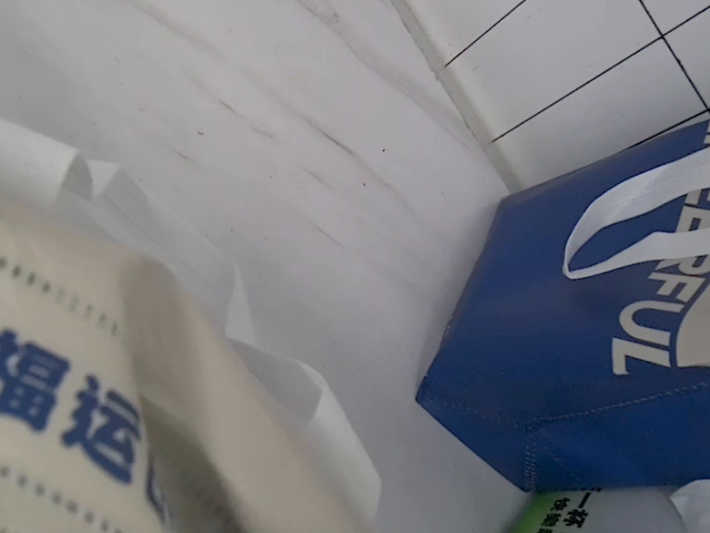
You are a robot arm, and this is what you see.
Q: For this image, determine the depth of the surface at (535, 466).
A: 446 millimeters
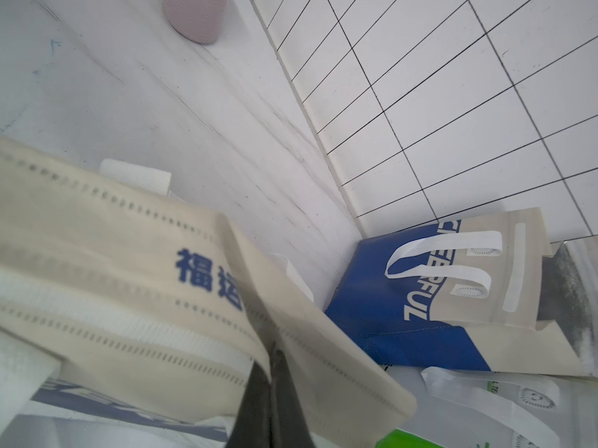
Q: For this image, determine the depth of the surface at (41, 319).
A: 59 millimeters
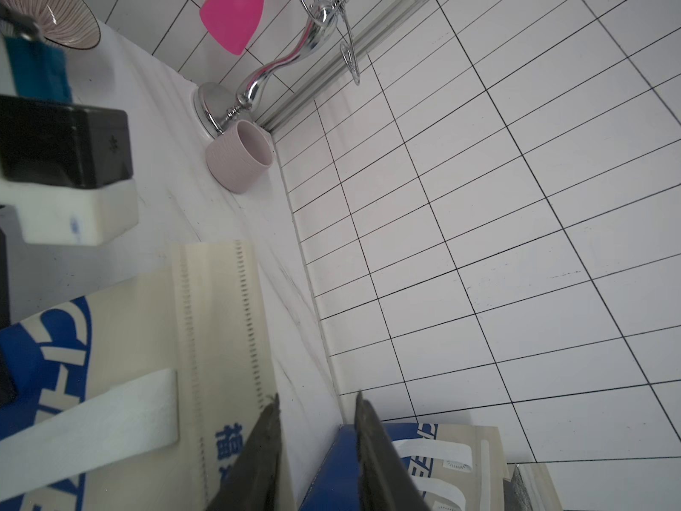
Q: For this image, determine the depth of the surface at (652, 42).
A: 444 millimeters
